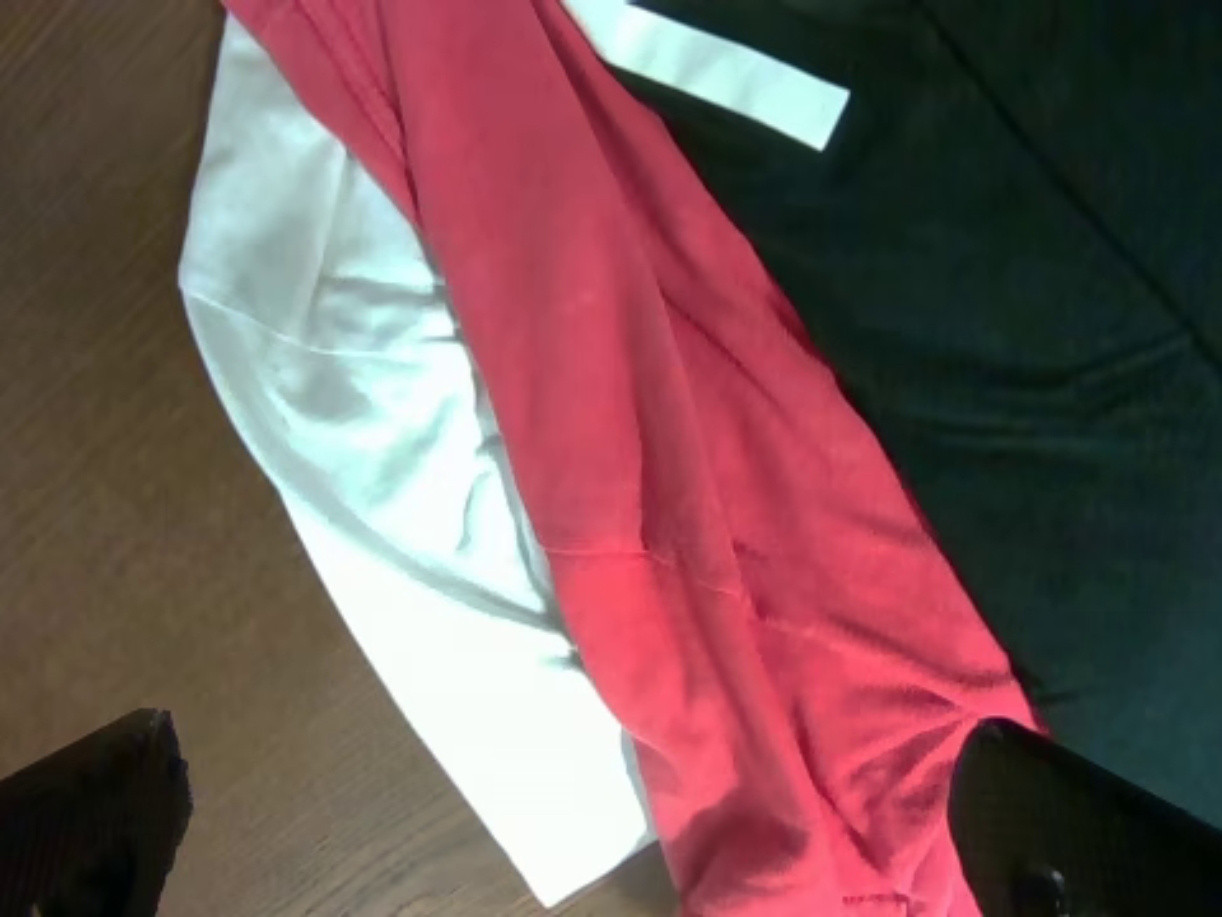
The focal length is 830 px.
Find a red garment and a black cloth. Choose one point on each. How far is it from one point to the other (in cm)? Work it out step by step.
Red garment: pixel (793, 658), depth ~ 22.6 cm
Black cloth: pixel (1070, 243), depth ~ 19.8 cm
Gap across the image ~ 12.2 cm
Depth gap = 22.6 - 19.8 = 2.8 cm
Distance = sqrt(gap across the image**2 + depth gap**2) = sqrt(12.2**2 + 2.8**2) = 12.5 cm
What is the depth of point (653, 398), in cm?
21.5
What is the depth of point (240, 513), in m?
0.253
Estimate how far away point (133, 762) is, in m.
0.083
